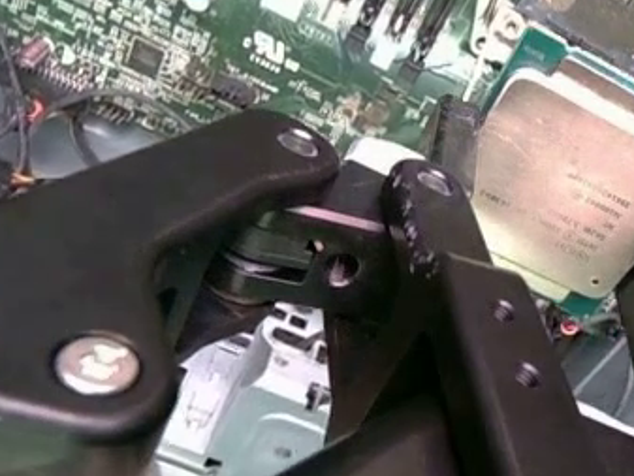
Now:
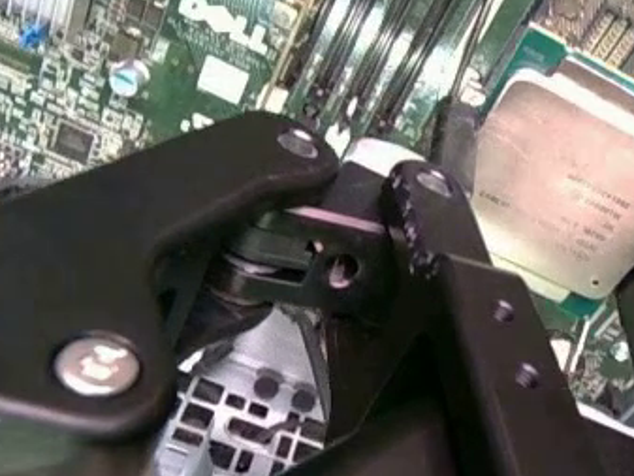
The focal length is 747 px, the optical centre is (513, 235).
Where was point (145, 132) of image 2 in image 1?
[211, 49]
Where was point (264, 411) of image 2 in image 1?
[304, 323]
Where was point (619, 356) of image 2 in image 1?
hidden
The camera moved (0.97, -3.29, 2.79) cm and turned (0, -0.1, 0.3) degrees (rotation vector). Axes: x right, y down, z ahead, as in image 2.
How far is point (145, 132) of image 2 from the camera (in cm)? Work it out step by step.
Same point in image 1: (211, 49)
Lens distortion: small
With the camera's turn undone = (211, 49) rotated by (0, 0.1, -0.3) degrees = (212, 51)
Disparity in y = 51 - 132 = -81 px
Pixels from centre = 51 - 235 = -184 px
Depth = (focal length * move down - pixels from centre * move ahead) / disparity = (747 * (-3.29) - (-184) * 2.79) / (-81) = (-2457.63 - (-513.36)) / (-81) = -1944.27 / (-81) = 24.0 cm
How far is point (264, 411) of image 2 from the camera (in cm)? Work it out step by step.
Same point in image 1: (304, 323)
Lens distortion: small
With the camera's turn undone = (304, 323) rotated by (0, 0.1, -0.3) degrees = (306, 324)
Disparity in y = 324 - 411 = -87 px
Pixels from centre = 324 - 235 = 89 px
Depth = (focal length * move down - pixels from centre * move ahead) / disparity = (747 * (-3.29) - 89 * 2.79) / (-87) = (-2457.63 - 248.31) / (-87) = -2705.94 / (-87) = 31.1 cm
